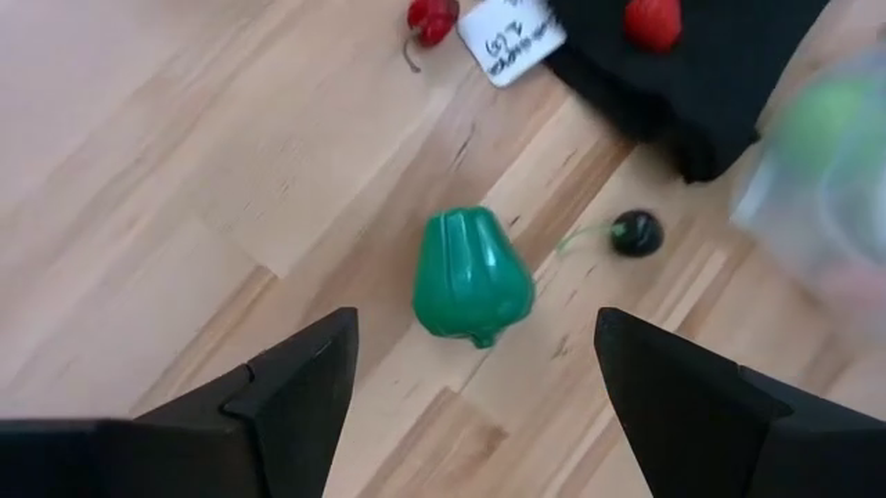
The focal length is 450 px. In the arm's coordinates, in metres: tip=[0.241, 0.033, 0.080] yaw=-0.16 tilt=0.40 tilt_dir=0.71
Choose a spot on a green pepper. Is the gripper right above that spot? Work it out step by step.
Green pepper: pixel (475, 285)
Spot straight below the gripper: (425, 293)
Error right in the image ≈ 0.017 m
Error up in the image ≈ 0.003 m
Image right, in the arm's axes = (cos(yaw), sin(yaw)) = (cos(-0.16), sin(-0.16)) = (0.987, -0.159)
Image up, in the arm's axes = (-sin(yaw), cos(yaw)) = (0.159, 0.987)
Move = error right · image right + error up · image up = 0.017 · (0.987, -0.159) + 0.003 · (0.159, 0.987) = (0.017, 0.000) m
New position = tip + move = (0.241, 0.033) + (0.017, 0.000) = (0.258, 0.033) m
Length of the move = √(0.017² + 0.000²) = 0.017 m
Lined up (within 0.02 m)? 0.017 < 0.02, so yes
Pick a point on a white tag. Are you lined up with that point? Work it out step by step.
White tag: pixel (512, 33)
Spot straight below the gripper: (425, 293)
Error right in the image ≈ 0.046 m
Error up in the image ≈ 0.115 m
Image right, in the arm's axes = (cos(yaw), sin(yaw)) = (cos(-0.16), sin(-0.16)) = (0.987, -0.159)
Image up, in the arm's axes = (-sin(yaw), cos(yaw)) = (0.159, 0.987)
Move = error right · image right + error up · image up = 0.046 · (0.987, -0.159) + 0.115 · (0.159, 0.987) = (0.064, 0.106) m
New position = tip + move = (0.241, 0.033) + (0.064, 0.106) = (0.305, 0.139) m
Length of the move = √(0.064² + 0.106²) = 0.124 m
Lined up (within 0.02 m)? 0.124 ≥ 0.02, so no
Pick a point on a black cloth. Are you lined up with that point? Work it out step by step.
Black cloth: pixel (684, 97)
Spot straight below the gripper: (425, 293)
Error right in the image ≈ 0.130 m
Error up in the image ≈ 0.089 m
Image right, in the arm's axes = (cos(yaw), sin(yaw)) = (cos(-0.16), sin(-0.16)) = (0.987, -0.159)
Image up, in the arm's axes = (-sin(yaw), cos(yaw)) = (0.159, 0.987)
Move = error right · image right + error up · image up = 0.130 · (0.987, -0.159) + 0.089 · (0.159, 0.987) = (0.142, 0.067) m
New position = tip + move = (0.241, 0.033) + (0.142, 0.067) = (0.383, 0.100) m
Length of the move = √(0.142² + 0.067²) = 0.157 m
Lined up (within 0.02 m)? 0.157 ≥ 0.02, so no
